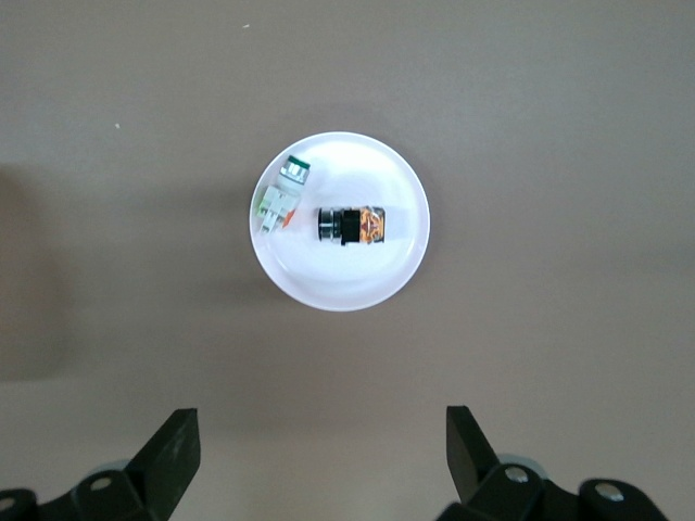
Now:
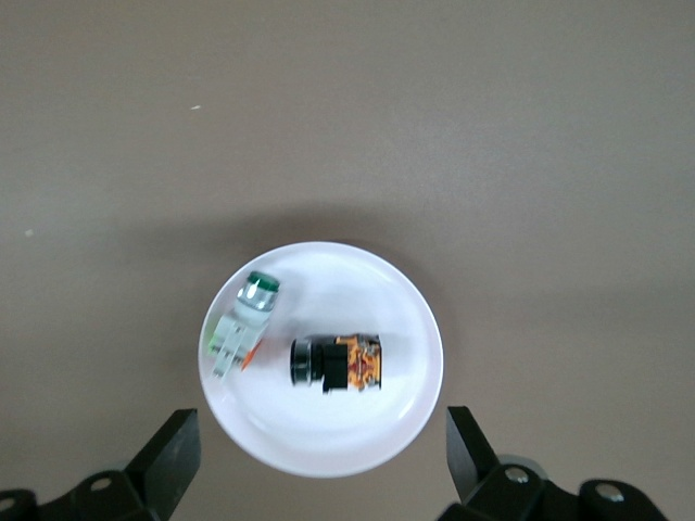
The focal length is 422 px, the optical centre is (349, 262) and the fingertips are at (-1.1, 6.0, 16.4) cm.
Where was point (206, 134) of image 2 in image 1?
[254, 47]
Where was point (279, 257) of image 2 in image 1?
[310, 145]
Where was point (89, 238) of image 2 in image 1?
[163, 130]
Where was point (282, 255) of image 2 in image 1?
[313, 143]
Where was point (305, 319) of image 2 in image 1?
[328, 194]
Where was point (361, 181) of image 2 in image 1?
[373, 88]
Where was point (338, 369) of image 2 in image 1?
[353, 226]
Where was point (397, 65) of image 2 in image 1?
out of view
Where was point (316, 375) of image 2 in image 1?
[337, 232]
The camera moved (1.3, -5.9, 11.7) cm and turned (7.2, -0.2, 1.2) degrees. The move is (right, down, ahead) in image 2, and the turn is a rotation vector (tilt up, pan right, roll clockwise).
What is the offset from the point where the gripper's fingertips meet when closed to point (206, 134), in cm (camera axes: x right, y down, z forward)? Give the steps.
Match in image 1: (254, 47)
Lens distortion: small
Corrected for the turn = (254, 47) rotated by (-7.2, 0.2, -1.2) degrees = (257, 112)
Disparity in x = 257 - 206 = 51 px
Pixels from centre = 257 - 349 = -92 px
Depth = (focal length * move right - pixels from centre * move ahead) / disparity = (422 * 1.3 - (-92) * 11.7) / 51 = (548.6 - (-1076.4)) / 51 = 1625 / 51 = 31.9 cm
Right of the camera = (x - centre x) * depth / focal length = (206 - 349) * 31.9 / 422 = -10.8 cm
Down from the camera = (y - centre y) * depth / focal length = (134 - 262) * 31.9 / 422 = -9.7 cm
Offset = (right, down, depth) - fingertips = (-10.8, -9.7, 31.9) - (-1.1, 6.0, 16.4) = (-9.7, -15.7, 15.5) cm
Is that point where the fingertips would close? no
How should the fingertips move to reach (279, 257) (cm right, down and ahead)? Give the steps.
Match in image 1: (310, 145)
Lens distortion: small
Corrected for the turn = (310, 145) rotated by (-7.2, 0.2, -1.2) degrees = (311, 201)
Disparity in y = 201 - 257 = -56 px
Pixels from centre = 201 - 262 = -61 px
Depth = (focal length * move down - pixels from centre * move ahead) / disparity = (422 * (-5.9) - (-61) * 11.7) / (-56) = (-2489.8 - (-713.7)) / (-56) = -1776.1 / (-56) = 31.7 cm
Right of the camera = (x - centre x) * depth / focal length = (279 - 349) * 31.7 / 422 = -5.3 cm
Down from the camera = (y - centre y) * depth / focal length = (257 - 262) * 31.7 / 422 = -0.4 cm
Offset = (right, down, depth) - fingertips = (-5.3, -0.4, 31.7) - (-1.1, 6.0, 16.4) = (-4.2, -6.4, 15.3) cm
Is that point where the fingertips would close? no
